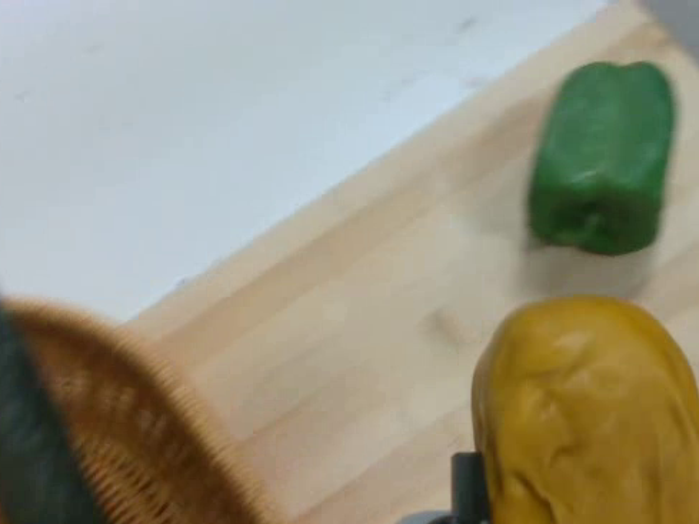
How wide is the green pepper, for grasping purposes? 5.9 cm
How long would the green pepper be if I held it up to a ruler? 8.7 cm
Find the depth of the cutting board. 44.4 cm
